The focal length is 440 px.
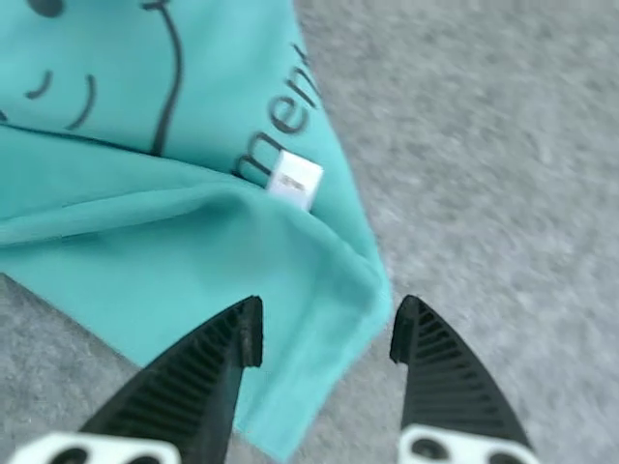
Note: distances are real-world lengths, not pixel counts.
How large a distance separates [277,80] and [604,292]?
144 millimetres

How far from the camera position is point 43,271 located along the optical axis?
0.522 ft

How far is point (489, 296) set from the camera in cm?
16.4

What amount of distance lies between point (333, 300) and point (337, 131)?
0.063 meters

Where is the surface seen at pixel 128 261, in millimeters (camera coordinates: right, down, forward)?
(-59, 12, 149)

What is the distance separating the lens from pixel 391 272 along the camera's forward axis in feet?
0.540

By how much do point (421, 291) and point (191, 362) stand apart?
96mm

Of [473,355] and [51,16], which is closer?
[473,355]

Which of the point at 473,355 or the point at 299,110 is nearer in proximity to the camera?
the point at 473,355

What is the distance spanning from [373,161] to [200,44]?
7.6 cm

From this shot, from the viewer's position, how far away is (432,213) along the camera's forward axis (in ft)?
0.541

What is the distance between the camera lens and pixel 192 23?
158 millimetres

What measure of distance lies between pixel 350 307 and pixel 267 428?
0.056 meters

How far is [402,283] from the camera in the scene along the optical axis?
0.165 metres

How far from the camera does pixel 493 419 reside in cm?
8.1

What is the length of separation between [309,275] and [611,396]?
0.124 meters

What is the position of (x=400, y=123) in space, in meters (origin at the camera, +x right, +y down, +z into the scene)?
(0.037, -0.039, 0.165)

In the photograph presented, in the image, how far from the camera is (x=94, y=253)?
0.492 ft

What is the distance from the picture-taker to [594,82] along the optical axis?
0.541ft

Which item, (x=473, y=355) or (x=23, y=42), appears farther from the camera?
(x=23, y=42)

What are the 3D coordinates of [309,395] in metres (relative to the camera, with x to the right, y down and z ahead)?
(0.002, 0.062, 0.161)
